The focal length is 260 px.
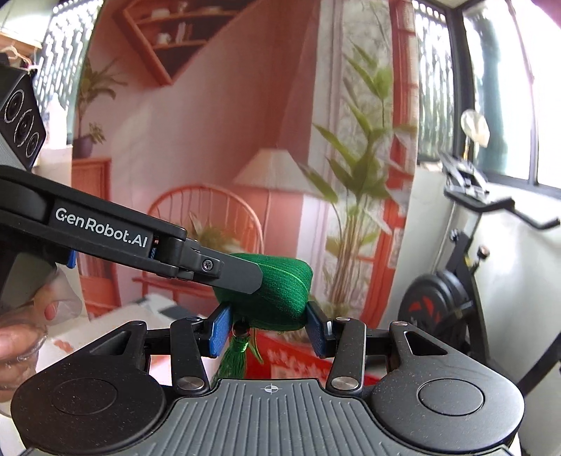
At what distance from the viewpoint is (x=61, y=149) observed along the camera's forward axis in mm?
986

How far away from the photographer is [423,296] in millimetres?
1017

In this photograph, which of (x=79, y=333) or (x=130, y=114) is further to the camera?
(x=130, y=114)

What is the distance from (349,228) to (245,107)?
51.2 centimetres

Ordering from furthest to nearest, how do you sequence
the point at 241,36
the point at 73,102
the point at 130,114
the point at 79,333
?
the point at 73,102 > the point at 130,114 > the point at 241,36 > the point at 79,333

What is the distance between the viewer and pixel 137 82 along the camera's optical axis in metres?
0.673

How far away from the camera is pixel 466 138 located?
1.059 meters

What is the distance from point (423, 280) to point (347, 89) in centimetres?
86.6

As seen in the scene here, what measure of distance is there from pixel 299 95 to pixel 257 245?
0.503 m

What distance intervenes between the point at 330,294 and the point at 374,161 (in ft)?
1.585

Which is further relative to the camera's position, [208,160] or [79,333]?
[208,160]

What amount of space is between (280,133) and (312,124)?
0.105m

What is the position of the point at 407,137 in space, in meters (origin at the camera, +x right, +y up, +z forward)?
(0.474, 0.368, 0.752)

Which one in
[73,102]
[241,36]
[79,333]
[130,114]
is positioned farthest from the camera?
[73,102]

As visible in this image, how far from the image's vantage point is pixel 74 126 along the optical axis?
0.694 metres

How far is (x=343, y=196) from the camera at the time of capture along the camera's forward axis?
811 mm

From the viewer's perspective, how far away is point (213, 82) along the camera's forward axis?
2.267 feet

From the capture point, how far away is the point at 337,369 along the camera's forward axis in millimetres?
63

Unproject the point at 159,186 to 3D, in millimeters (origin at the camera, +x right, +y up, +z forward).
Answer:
(-353, 190, 785)

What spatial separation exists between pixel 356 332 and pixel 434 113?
1.740m

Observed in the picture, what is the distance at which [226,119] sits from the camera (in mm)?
731

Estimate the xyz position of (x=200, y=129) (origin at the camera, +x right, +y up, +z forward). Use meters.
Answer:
(-0.211, 0.356, 0.737)

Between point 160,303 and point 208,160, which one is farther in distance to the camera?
point 208,160
